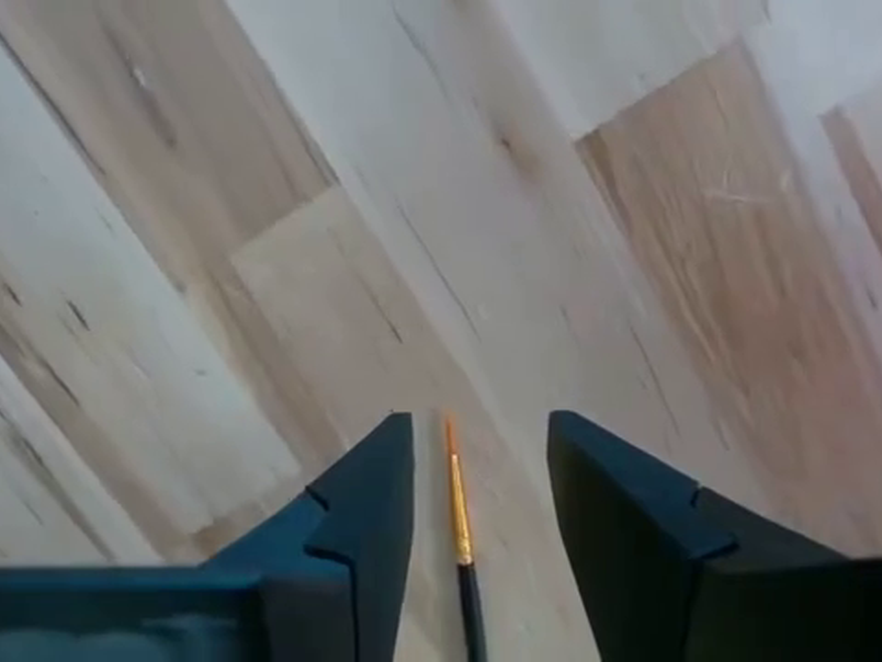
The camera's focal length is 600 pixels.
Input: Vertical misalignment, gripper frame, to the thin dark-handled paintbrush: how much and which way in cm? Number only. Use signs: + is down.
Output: +5.4
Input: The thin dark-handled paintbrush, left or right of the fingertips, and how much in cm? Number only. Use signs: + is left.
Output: +0.2
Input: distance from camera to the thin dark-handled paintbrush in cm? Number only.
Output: 14.5
